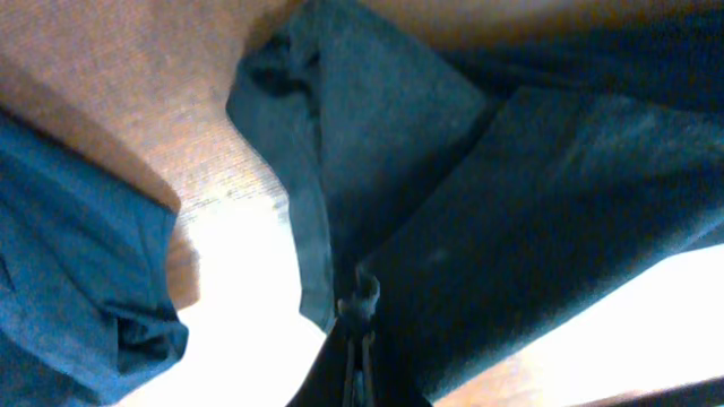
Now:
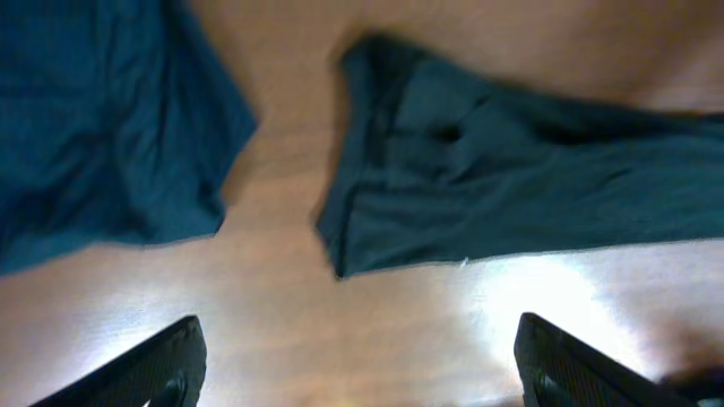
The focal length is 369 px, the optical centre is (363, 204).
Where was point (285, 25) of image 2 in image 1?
[129, 52]
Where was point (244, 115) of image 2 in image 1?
[140, 215]
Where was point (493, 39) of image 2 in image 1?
out of view
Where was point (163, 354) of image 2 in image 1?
on the gripper
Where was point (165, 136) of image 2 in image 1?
[27, 307]
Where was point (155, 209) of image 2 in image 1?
[77, 379]
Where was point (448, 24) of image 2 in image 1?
out of view
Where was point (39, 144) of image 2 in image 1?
out of view
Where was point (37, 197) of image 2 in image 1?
out of view
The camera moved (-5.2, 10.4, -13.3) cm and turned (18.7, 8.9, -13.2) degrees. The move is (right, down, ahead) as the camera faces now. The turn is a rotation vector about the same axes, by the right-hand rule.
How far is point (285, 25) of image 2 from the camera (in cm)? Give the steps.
In image 1: (129, 52)
Lens distortion: small
Without the rotation = (129, 52) rotated by (-18.7, -8.9, 13.2) degrees = (99, 116)
Shift in x = 99 − 285 = -186 px
Pixels from centre = 99 − 363 = -264 px
Depth = (focal length × move right − pixels from centre × move ahead) ÷ shift = (369 × (-5.2) − (-264) × (-13.3)) ÷ (-186) = (-1918.8 − 3511.2) ÷ (-186) = -5430 ÷ (-186) = 29.2 cm
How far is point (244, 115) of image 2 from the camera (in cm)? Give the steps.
In image 1: (140, 215)
Lens distortion: small
Without the rotation = (140, 215) rotated by (-18.7, -8.9, 13.2) degrees = (29, 280)
Shift in x = 29 − 244 = -215 px
Pixels from centre = 29 − 363 = -334 px
Depth = (focal length × move right − pixels from centre × move ahead) ÷ shift = (369 × (-5.2) − (-334) × (-13.3)) ÷ (-215) = (-1918.8 − 4442.2) ÷ (-215) = -6361 ÷ (-215) = 29.6 cm
